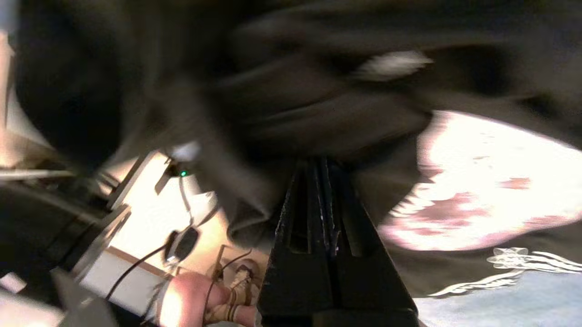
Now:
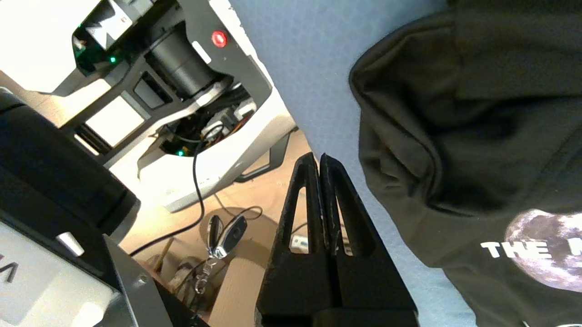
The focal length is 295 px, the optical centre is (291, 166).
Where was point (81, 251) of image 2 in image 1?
[22, 287]
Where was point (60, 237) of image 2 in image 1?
[5, 278]
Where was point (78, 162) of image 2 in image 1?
[44, 213]
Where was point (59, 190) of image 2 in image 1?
[24, 239]
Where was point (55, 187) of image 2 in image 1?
[21, 238]
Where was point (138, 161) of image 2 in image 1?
[155, 189]
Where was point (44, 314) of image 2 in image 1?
out of view
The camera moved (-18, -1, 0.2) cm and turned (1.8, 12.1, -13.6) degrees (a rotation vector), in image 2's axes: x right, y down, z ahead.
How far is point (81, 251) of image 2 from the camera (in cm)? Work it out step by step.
Same point in image 1: (22, 287)
Lens distortion: small
Corrected for the turn = (22, 287) rotated by (-1.8, -12.1, 13.6) degrees = (-159, 238)
Disparity in x = -159 - 81 = -240 px
Pixels from centre = -159 - 291 = -450 px
Depth = (focal length * move right - pixels from centre * move ahead) / disparity = (295 * (-18) - (-450) * 0.2) / (-240) = (-5310 - (-90)) / (-240) = -5220 / (-240) = 21.8 cm
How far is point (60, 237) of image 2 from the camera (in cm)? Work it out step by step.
Same point in image 1: (5, 278)
Lens distortion: small
Corrected for the turn = (5, 278) rotated by (-1.8, -12.1, 13.6) degrees = (-183, 223)
Disparity in x = -183 - 60 = -243 px
Pixels from centre = -183 - 291 = -474 px
Depth = (focal length * move right - pixels from centre * move ahead) / disparity = (295 * (-18) - (-474) * 0.2) / (-243) = (-5310 - (-94.8)) / (-243) = -5215.2 / (-243) = 21.5 cm
